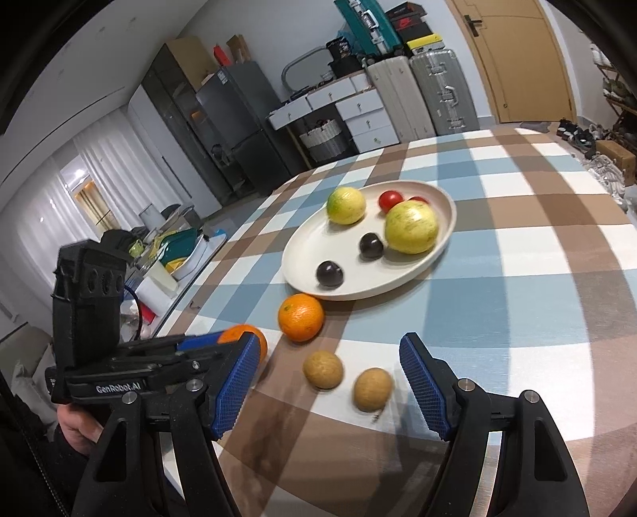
> If a scanner read the photo column by column starting from the right, which would it reach first: the pale yellow-green fruit at [410, 223] or the orange at [301, 316]?
The pale yellow-green fruit
> To start with the rightmost of the two items in the image, which should the arm pick up, the orange at [301, 316] or the pale yellow-green fruit at [410, 223]?
The pale yellow-green fruit
